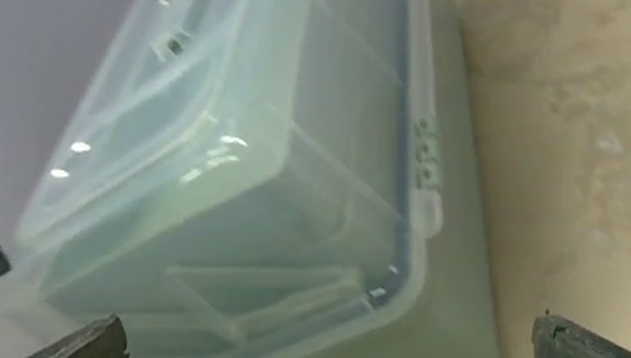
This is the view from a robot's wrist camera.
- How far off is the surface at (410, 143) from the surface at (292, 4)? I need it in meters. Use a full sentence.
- The Euclidean distance from the surface at (292, 4) to the surface at (410, 143) measures 0.089 m.
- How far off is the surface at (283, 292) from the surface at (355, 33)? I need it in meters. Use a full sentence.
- The Euclidean distance from the surface at (355, 33) to the surface at (283, 292) measures 0.138 m.
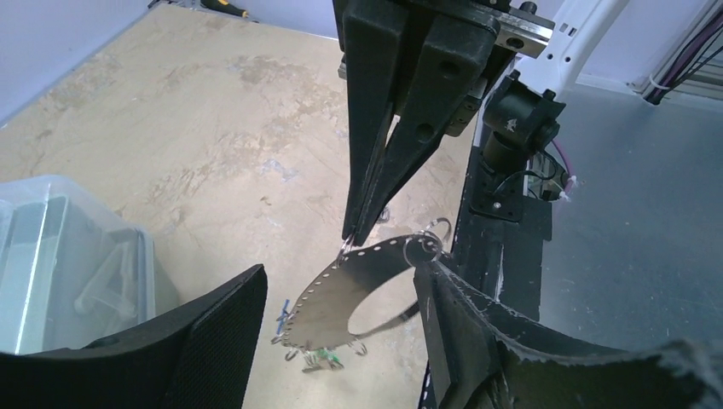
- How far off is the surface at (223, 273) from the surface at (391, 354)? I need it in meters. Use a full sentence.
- The Euclidean distance from the surface at (391, 354) to the surface at (223, 273) measures 0.220 m.
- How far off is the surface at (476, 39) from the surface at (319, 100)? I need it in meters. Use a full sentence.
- The Euclidean distance from the surface at (319, 100) to the surface at (476, 39) measures 0.540 m.
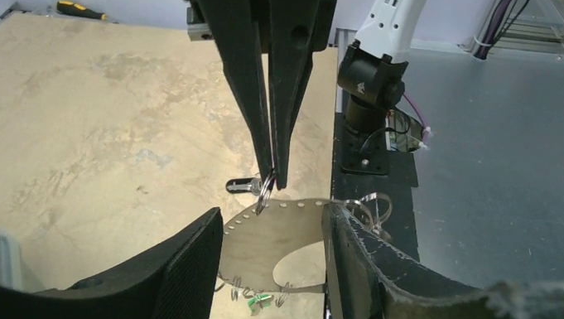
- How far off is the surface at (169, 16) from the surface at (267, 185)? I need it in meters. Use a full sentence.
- The Euclidean distance from the surface at (267, 185) to the surface at (169, 16) measures 0.750 m.
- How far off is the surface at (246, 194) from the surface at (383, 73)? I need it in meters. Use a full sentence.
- The Euclidean distance from the surface at (383, 73) to the surface at (246, 194) measures 0.243 m.
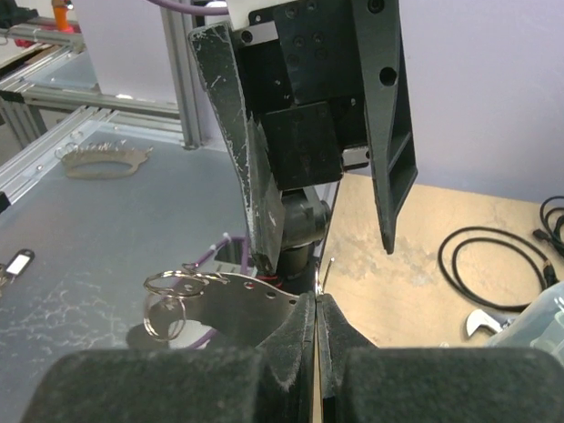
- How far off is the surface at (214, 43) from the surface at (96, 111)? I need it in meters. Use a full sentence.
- The Euclidean distance from the surface at (96, 111) to the surface at (214, 43) measures 0.813 m.
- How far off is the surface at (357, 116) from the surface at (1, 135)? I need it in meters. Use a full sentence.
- The Euclidean distance from the surface at (1, 135) to the surface at (357, 116) measures 2.645 m.
